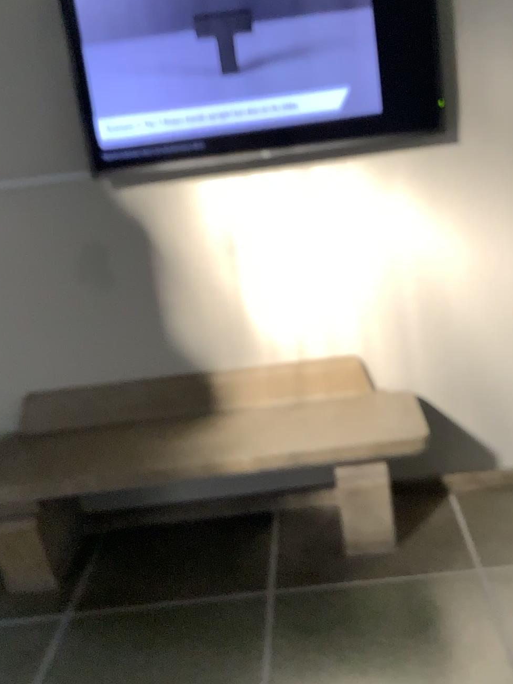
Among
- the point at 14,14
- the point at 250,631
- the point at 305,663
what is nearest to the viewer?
the point at 305,663

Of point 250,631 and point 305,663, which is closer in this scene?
point 305,663

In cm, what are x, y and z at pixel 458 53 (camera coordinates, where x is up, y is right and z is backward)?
(101, 71, -296)

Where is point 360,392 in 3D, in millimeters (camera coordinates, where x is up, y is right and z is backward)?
(-192, 400, -3249)

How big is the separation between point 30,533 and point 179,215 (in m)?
1.33

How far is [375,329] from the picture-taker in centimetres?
324

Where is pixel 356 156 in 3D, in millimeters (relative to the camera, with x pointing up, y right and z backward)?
(673, 363, -3056)

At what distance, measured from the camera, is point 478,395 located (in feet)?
10.8

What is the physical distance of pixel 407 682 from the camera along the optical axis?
2.28 m

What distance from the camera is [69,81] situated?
9.98 ft

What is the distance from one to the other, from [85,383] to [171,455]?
0.62 m

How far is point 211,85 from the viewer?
2.95 meters

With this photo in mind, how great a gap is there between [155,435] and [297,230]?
0.92m

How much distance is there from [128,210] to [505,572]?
6.03 feet

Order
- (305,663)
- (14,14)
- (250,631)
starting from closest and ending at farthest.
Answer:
1. (305,663)
2. (250,631)
3. (14,14)

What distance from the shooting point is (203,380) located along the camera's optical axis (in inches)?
130

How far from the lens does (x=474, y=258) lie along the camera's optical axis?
3149 mm

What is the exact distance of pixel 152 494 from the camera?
9.37ft

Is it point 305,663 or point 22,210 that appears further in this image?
point 22,210

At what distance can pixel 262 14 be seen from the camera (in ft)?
9.44

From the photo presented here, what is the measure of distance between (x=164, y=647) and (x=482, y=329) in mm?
1629

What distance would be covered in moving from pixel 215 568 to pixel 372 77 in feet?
5.93
